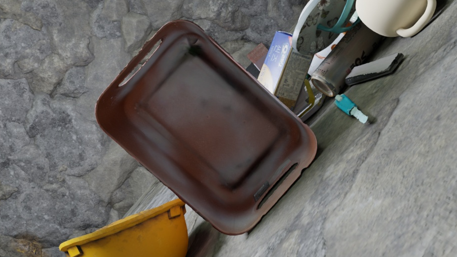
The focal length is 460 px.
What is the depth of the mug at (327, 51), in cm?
85.8
